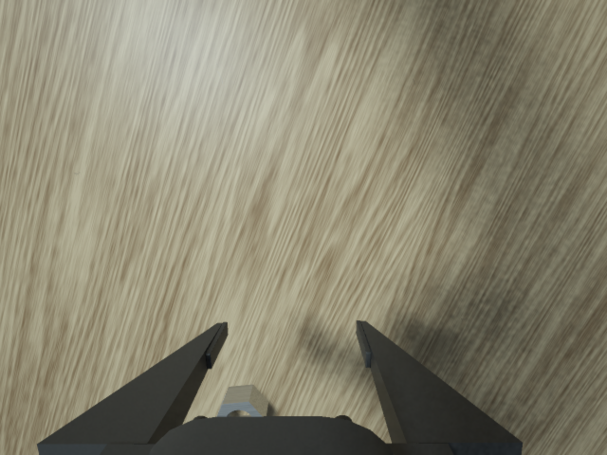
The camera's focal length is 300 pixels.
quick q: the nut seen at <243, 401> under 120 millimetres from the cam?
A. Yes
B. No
B. No
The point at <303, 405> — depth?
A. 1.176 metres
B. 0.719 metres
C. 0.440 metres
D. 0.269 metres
D. 0.269 metres
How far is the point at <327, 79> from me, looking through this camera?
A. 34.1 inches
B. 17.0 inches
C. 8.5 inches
C. 8.5 inches
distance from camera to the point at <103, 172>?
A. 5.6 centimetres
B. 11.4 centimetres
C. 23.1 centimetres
C. 23.1 centimetres
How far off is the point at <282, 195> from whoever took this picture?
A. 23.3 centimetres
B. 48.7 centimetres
A. 23.3 centimetres
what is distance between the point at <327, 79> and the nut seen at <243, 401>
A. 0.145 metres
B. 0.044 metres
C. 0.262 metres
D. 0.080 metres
C. 0.262 metres
